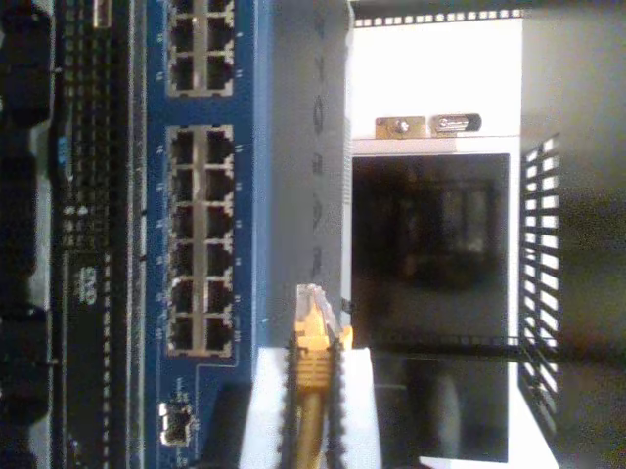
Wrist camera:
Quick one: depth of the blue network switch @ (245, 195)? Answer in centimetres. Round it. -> 23
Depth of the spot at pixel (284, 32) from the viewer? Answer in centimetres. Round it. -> 27
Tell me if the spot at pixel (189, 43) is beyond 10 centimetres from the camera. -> Yes.
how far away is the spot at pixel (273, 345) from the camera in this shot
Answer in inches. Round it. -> 10
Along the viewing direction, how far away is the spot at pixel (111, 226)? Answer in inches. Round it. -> 9
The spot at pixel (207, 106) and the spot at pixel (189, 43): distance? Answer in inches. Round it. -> 1
